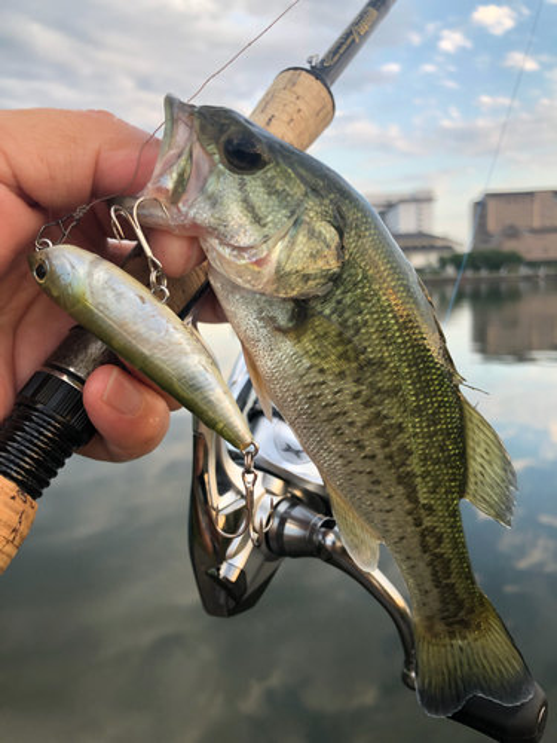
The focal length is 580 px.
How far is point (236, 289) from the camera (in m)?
0.128
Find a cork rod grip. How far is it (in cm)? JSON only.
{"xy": [296, 107], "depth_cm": 19.4}
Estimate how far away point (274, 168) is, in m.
0.126
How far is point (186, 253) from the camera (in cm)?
12.5
